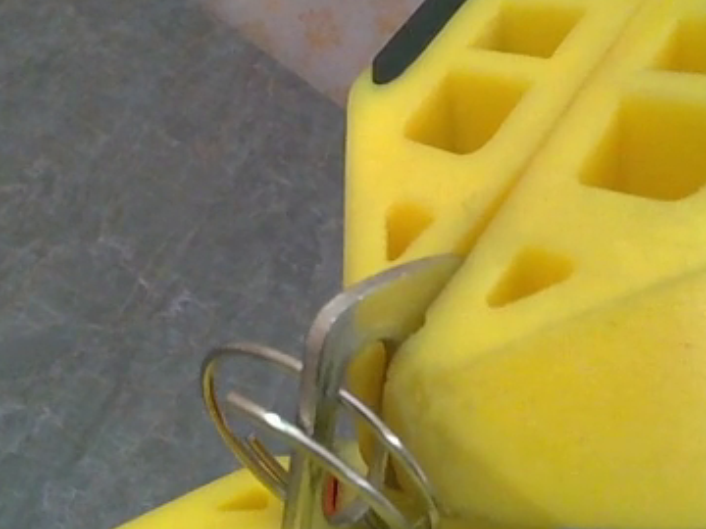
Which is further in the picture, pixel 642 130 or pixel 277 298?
pixel 277 298

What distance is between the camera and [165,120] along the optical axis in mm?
677

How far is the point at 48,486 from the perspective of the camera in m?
0.412

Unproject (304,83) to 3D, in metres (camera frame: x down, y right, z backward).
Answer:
(-0.198, -0.052, -0.828)

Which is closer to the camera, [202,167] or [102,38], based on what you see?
[202,167]

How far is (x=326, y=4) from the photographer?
0.846 meters

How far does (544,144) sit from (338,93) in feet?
2.769

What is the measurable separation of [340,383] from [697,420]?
0.026m

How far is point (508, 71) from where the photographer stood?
0.074 metres

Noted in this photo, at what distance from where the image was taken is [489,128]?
0.076m

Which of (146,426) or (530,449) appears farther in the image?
(146,426)

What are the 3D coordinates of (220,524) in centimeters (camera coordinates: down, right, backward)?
(2.4, -1.3, -7.5)

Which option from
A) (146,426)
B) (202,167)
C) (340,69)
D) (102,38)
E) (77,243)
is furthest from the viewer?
(340,69)

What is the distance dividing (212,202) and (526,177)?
0.579 meters

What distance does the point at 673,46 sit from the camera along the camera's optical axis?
0.069 meters

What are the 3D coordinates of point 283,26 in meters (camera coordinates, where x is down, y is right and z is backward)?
(-0.280, -0.082, -0.885)

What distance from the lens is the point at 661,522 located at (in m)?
0.063

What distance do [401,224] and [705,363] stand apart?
0.087ft

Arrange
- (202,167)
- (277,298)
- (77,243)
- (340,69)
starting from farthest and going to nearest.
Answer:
(340,69) > (202,167) > (277,298) > (77,243)

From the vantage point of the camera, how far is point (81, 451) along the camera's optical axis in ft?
1.422

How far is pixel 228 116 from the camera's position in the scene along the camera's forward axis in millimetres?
721

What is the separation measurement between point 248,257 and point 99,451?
0.205 metres
